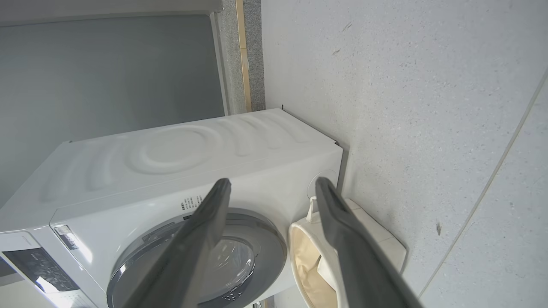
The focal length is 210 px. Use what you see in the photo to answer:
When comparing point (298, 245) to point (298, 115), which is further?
point (298, 115)

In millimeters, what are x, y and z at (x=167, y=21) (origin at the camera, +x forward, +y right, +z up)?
(1022, -521, 659)

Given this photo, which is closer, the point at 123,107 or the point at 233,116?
the point at 233,116

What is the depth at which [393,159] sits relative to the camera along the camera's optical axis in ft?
1.588

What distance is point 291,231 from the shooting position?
2.131 feet

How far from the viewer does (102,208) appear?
16.09 inches

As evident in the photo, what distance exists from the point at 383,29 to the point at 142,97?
3.780 ft

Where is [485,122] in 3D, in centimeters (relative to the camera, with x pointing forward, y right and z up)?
(30.8, 33.0, 4.7)

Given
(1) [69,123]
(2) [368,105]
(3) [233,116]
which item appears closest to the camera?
(2) [368,105]

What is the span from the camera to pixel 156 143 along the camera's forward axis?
2.017ft

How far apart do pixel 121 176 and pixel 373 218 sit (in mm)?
646

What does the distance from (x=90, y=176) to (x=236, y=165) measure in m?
0.336

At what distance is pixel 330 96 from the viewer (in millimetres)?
646

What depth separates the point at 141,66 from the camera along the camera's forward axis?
3.446ft

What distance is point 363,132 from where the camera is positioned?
1.813 ft

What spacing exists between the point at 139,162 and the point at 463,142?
2.256ft

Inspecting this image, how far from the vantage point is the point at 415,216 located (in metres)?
0.456

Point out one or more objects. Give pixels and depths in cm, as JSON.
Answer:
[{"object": "plain grey wall panel", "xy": [107, 72], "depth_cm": 99.8}]
